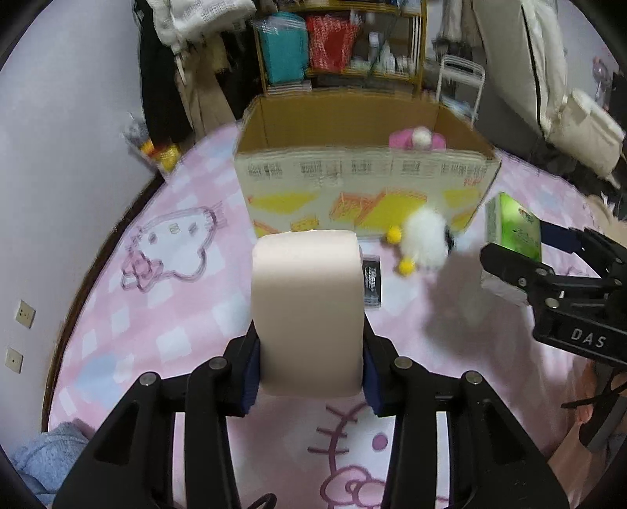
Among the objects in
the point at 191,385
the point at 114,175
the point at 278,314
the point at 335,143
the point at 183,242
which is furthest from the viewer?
the point at 114,175

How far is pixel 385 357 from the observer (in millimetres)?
80

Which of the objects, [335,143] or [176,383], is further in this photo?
[335,143]

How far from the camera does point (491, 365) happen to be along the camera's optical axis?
165mm

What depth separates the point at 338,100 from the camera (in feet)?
0.813

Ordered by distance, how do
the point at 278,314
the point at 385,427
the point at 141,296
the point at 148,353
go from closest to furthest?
1. the point at 278,314
2. the point at 385,427
3. the point at 148,353
4. the point at 141,296

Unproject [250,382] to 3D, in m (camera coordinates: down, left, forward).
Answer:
(0.045, 0.021, 0.076)

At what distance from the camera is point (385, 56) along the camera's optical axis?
757 millimetres

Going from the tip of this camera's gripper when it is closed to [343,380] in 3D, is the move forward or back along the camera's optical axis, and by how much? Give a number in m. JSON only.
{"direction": "back", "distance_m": 0.043}

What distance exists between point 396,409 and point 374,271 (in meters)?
0.159

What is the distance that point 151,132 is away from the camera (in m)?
0.754

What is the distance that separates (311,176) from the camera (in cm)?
17.9

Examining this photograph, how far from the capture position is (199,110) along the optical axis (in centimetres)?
84.0

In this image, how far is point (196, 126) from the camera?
883 millimetres

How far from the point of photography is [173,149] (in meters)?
0.872

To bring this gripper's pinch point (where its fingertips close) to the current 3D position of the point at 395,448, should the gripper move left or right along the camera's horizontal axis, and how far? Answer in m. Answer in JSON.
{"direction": "right", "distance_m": 0.022}

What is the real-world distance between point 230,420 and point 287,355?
13.2cm

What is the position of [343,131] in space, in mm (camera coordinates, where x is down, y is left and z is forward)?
(-162, -43, 285)

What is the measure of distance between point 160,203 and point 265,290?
0.353 meters

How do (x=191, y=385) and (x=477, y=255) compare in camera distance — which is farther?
(x=477, y=255)

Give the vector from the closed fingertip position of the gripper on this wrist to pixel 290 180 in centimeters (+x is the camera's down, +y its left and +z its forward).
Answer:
(-9.3, 1.5, 5.1)

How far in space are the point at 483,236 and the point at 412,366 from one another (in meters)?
0.269

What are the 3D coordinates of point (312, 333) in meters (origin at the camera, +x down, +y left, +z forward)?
(0.031, -0.001, 0.092)

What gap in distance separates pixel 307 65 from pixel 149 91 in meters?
0.661

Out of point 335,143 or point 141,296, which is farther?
point 335,143

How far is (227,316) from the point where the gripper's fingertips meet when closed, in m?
0.116

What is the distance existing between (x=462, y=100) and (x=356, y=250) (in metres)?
1.261
